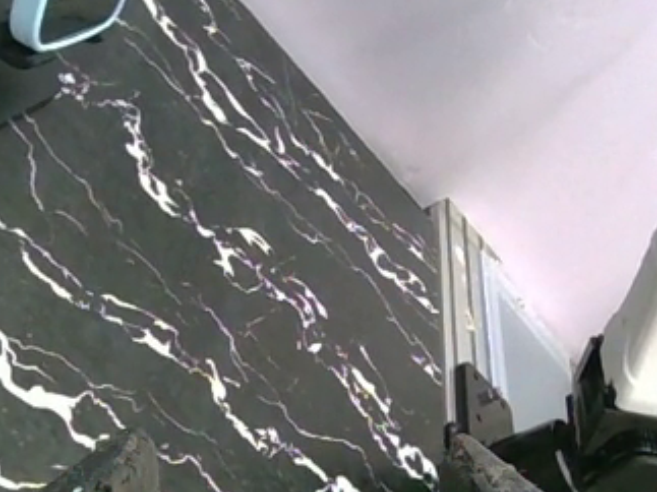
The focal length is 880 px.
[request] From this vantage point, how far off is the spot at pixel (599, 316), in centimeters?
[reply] 89
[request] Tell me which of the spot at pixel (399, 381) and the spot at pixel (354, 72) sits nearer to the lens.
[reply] spot at pixel (399, 381)
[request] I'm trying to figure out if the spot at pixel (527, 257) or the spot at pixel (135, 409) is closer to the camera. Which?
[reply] spot at pixel (135, 409)
